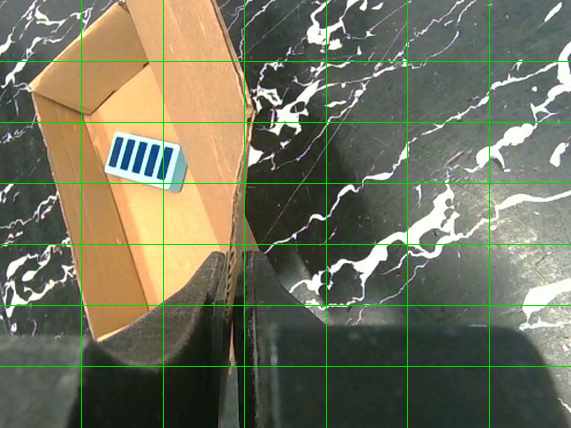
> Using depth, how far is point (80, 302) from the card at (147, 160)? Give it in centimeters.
11.9 centimeters
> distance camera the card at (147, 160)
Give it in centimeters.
28.6 centimeters
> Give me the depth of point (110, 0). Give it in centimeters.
34.4 centimeters
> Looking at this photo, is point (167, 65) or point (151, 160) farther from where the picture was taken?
point (151, 160)
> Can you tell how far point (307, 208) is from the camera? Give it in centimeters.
25.8 centimeters
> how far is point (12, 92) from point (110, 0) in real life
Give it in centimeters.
12.4 centimeters
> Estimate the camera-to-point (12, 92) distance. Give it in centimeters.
38.0 centimeters
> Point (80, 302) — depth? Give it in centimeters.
31.9 centimeters
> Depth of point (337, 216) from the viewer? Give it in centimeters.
25.1 centimeters
